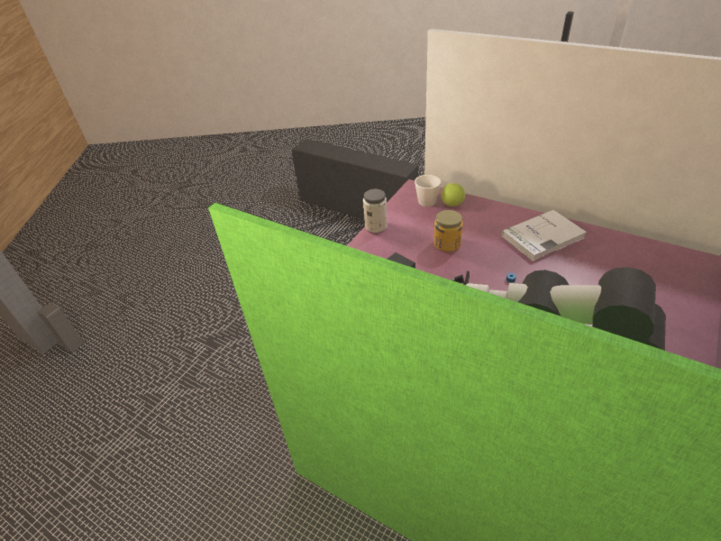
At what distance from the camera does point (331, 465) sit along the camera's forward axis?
1526mm

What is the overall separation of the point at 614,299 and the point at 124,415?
187.0cm

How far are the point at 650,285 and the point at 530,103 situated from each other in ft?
2.829

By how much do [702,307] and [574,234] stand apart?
37.5cm

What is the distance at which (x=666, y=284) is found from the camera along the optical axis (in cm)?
132.0

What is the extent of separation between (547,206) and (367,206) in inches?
27.56

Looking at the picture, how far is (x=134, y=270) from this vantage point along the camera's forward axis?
266.9cm

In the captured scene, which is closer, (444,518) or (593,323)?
(593,323)

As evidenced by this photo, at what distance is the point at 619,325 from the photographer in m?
0.903

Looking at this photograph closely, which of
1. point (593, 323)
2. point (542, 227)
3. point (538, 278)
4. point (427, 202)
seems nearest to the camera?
point (593, 323)

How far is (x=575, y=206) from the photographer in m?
1.705

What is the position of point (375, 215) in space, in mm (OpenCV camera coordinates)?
(46, -173, 1522)

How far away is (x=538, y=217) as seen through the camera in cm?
153.8

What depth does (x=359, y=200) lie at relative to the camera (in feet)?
9.171

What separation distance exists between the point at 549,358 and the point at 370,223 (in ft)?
2.912

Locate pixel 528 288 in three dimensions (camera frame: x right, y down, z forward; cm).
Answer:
(35.9, 3.9, 104.2)

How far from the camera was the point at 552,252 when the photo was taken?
1448 mm

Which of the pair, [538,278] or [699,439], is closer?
[699,439]

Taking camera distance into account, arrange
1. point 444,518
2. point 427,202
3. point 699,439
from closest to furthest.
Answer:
point 699,439 < point 444,518 < point 427,202

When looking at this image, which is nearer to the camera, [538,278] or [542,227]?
[538,278]

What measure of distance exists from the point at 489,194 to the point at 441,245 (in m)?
0.506

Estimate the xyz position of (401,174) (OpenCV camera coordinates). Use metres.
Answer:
(0.213, -0.499, 2.537)

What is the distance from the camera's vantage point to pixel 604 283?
949mm
